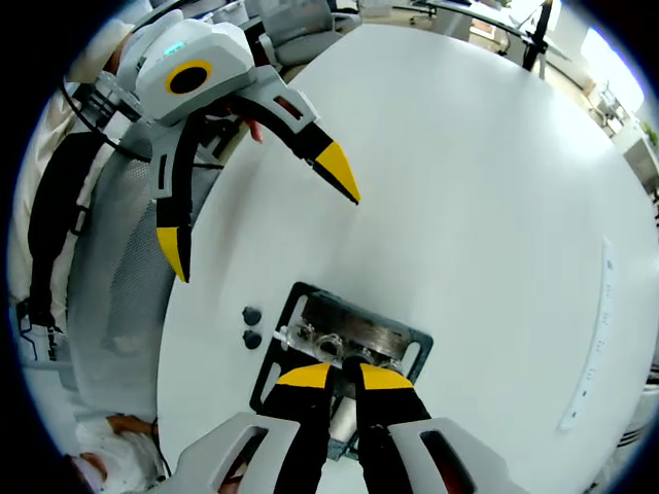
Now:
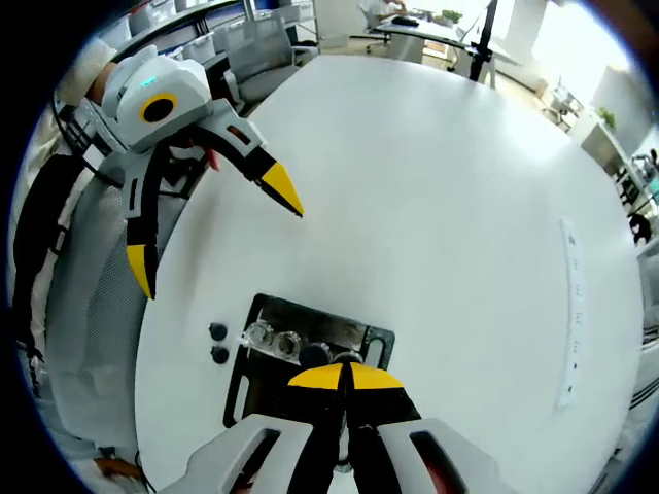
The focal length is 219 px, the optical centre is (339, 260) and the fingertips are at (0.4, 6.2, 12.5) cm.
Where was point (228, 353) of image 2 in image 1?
[261, 340]
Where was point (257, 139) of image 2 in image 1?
[311, 113]
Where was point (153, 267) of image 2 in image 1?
[187, 250]
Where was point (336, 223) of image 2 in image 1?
[387, 214]
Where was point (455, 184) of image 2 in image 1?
[506, 185]
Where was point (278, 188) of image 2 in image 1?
[333, 171]
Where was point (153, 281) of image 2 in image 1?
[187, 265]
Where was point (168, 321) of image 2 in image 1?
[199, 299]
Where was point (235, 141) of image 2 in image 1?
[284, 114]
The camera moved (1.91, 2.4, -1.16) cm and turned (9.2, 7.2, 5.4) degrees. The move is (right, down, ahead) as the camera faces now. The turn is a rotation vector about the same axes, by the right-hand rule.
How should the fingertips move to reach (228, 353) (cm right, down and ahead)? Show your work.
Same point in image 1: (261, 340)
Lens distortion: too large to triangulate
Depth ≈ 18.6 cm
Right of the camera ≈ -11.1 cm
Down from the camera ≈ 9.4 cm
Offset = (right, down, depth) - fingertips = (-11.1, 9.4, 18.6) - (0.4, 6.2, 12.5) = (-11.5, 3.2, 6.1) cm
Would the fingertips close on that exact spot? no
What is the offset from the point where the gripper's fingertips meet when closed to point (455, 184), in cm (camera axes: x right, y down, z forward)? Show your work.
Same point in image 1: (506, 185)
Lens distortion: too large to triangulate
Depth ≈ 23.5 cm
Right of the camera ≈ 14.6 cm
Down from the camera ≈ -9.6 cm
Offset = (right, down, depth) - fingertips = (14.6, -9.6, 23.5) - (0.4, 6.2, 12.5) = (14.2, -15.8, 11.0) cm
Would the fingertips close on that exact spot? no
